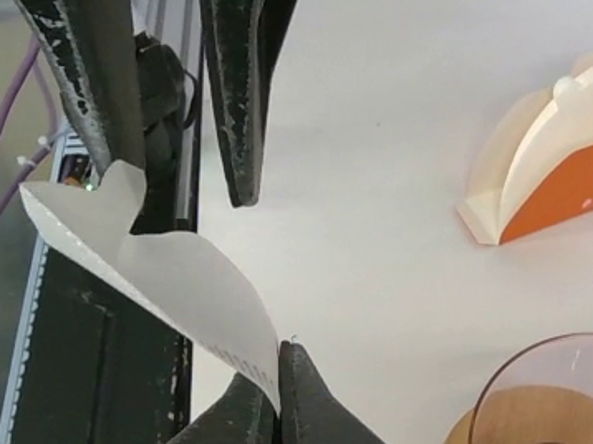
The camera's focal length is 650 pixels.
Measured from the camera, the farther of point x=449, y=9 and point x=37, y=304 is point x=449, y=9.
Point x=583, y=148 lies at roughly 48.5 cm from the camera.
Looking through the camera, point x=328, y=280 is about 52.7 cm away.
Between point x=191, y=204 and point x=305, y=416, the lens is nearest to point x=305, y=416.
